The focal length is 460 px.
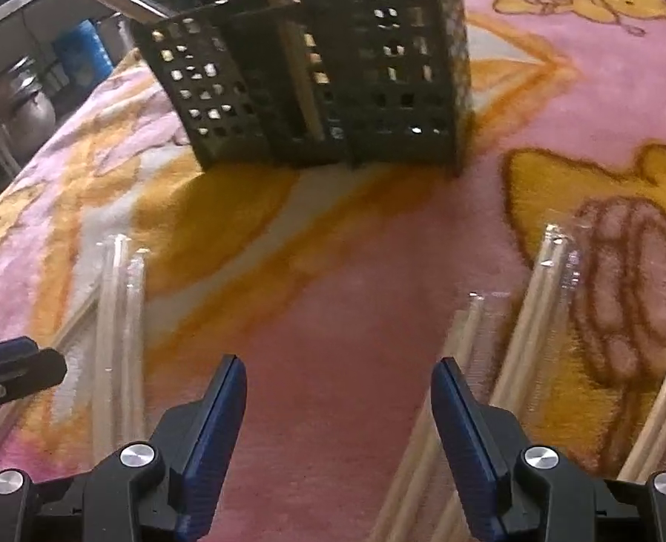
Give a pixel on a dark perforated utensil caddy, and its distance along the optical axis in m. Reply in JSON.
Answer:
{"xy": [328, 65], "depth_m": 0.203}

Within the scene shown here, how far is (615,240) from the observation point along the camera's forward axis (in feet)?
0.551

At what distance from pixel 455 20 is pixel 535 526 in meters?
0.209

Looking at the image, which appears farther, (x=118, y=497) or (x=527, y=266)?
(x=527, y=266)

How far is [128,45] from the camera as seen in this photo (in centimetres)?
116.8

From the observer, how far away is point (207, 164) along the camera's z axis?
28.8 centimetres

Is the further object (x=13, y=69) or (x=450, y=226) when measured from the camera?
(x=13, y=69)

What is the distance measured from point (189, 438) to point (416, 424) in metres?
0.087

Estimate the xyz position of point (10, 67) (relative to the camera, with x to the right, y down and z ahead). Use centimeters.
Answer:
(-77.8, -48.0, 80.9)

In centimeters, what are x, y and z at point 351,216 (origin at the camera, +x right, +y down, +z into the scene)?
(0.9, -2.7, 22.2)

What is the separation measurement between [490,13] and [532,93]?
0.164 metres

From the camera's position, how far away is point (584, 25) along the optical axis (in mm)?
305

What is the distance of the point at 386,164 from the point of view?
0.241m

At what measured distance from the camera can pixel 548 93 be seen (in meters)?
0.249

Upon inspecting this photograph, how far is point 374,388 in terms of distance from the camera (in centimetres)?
16.0

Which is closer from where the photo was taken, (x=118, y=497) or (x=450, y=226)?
(x=118, y=497)

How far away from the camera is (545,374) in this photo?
5.63 inches

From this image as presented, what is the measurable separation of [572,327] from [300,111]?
0.566 feet
